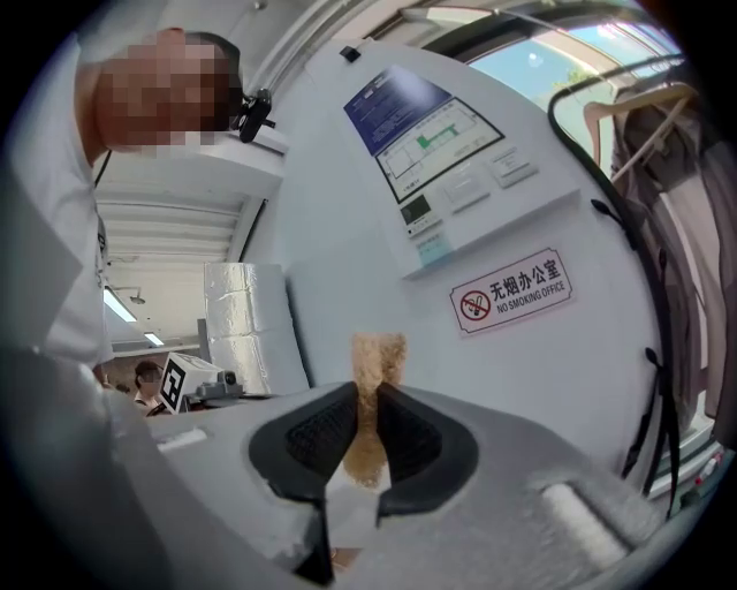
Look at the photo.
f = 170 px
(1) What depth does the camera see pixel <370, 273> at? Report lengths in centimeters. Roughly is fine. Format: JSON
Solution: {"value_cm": 53}
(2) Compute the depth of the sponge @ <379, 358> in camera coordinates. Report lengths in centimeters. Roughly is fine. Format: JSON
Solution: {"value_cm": 11}
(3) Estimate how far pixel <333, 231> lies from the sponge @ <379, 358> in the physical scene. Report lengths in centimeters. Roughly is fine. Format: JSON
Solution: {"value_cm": 62}
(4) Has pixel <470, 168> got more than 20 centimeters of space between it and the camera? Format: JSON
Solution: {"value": true}
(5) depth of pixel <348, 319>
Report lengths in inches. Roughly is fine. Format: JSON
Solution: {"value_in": 23}
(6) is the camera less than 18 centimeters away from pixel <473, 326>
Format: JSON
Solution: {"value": false}
